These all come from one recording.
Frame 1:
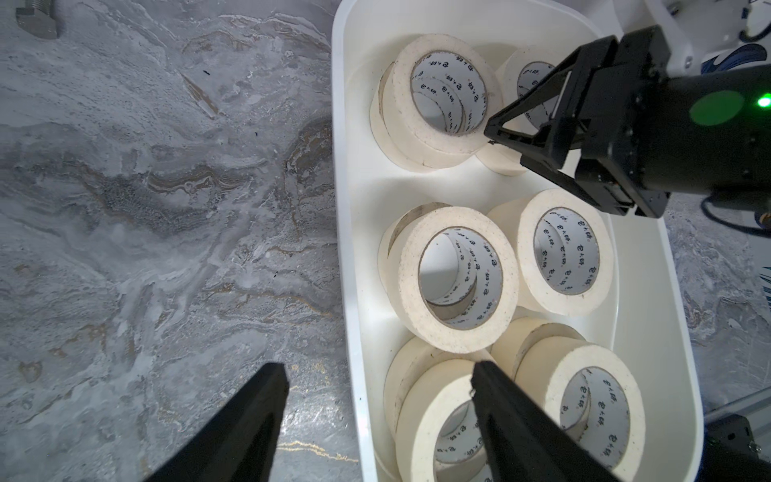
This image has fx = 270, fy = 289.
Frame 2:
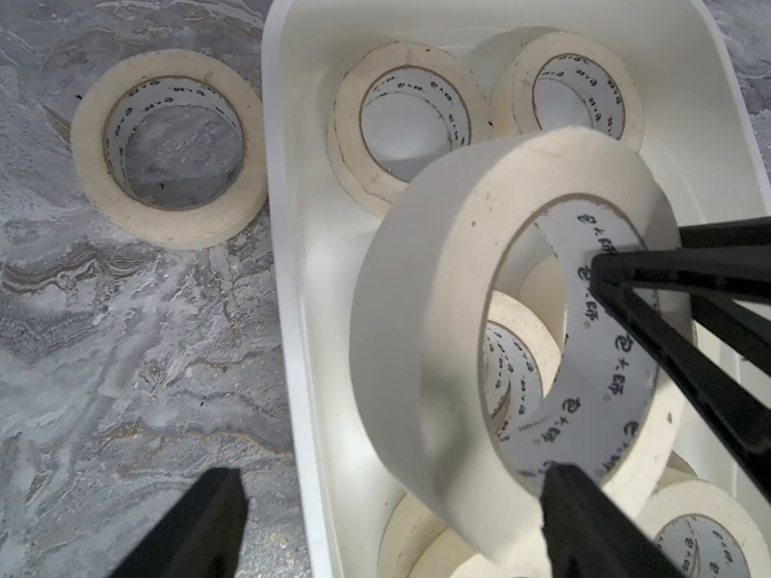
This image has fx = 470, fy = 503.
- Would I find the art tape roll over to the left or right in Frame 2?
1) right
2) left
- 2
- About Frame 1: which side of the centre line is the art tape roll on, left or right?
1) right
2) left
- 1
